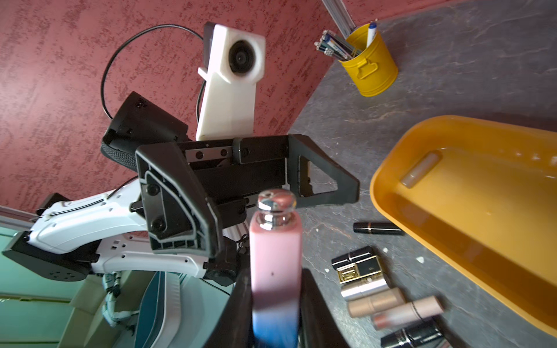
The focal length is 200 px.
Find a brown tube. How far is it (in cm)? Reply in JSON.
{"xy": [362, 307], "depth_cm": 30.0}
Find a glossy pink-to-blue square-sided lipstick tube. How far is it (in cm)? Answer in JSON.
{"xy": [275, 226], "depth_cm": 7.2}
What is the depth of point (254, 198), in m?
0.186
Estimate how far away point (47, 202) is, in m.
0.312
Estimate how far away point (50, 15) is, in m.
0.429
